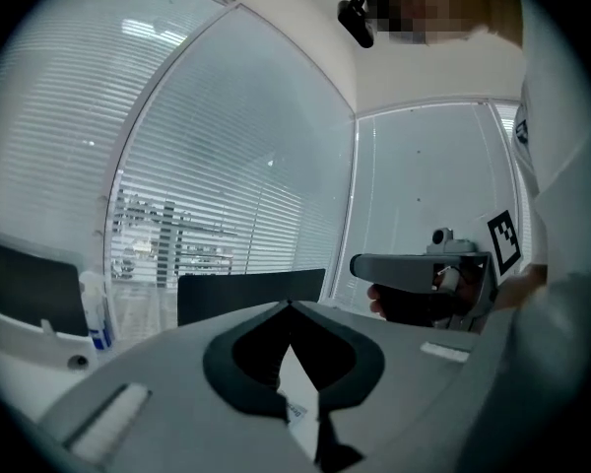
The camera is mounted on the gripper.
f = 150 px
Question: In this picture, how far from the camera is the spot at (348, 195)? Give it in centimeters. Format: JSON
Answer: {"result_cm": 104.7}

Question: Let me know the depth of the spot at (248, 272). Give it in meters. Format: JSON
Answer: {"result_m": 0.573}

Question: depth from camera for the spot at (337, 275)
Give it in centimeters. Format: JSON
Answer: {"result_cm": 103.7}

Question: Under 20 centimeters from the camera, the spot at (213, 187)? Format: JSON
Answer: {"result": false}

